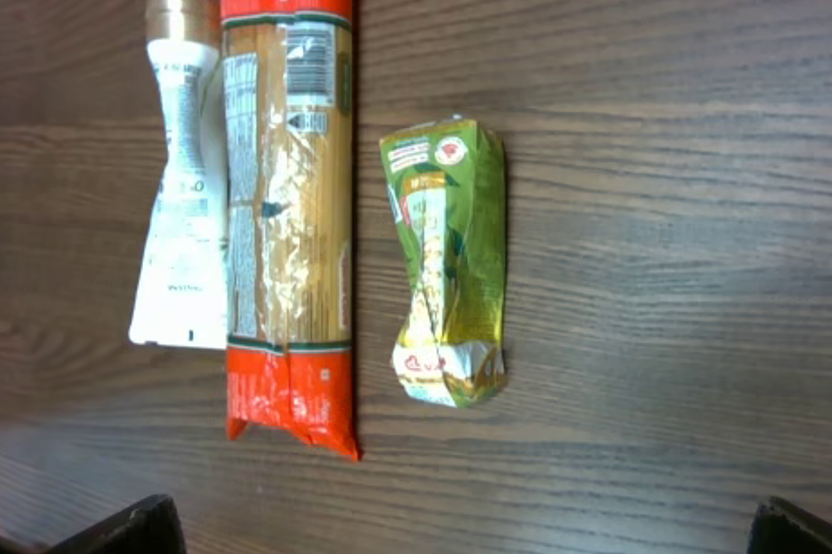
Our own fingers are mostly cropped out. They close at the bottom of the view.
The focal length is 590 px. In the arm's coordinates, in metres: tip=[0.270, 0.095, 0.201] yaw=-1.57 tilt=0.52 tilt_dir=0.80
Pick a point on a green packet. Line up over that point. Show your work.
Green packet: at (441, 156)
Going straight down, the gripper lands at: (625, 356)
Offset right in the image ≈ -0.082 m
Offset up in the image ≈ 0.095 m
Image right, in the arm's axes = (cos(yaw), sin(yaw)) = (cos(-1.57), sin(-1.57)) = (0.001, -1.000)
Image up, in the arm's axes = (-sin(yaw), cos(yaw)) = (1.000, 0.001)
Move = offset right · image right + offset up · image up = -0.082 · (0.001, -1.000) + 0.095 · (1.000, 0.001) = (0.095, 0.082) m
New position = tip + move = (0.270, 0.095) + (0.095, 0.082) = (0.365, 0.177) m
Distance to move = √(0.095² + 0.082²) = 0.125 m
Lined up already (within 0.02 m)? 0.125 ≥ 0.02, so no
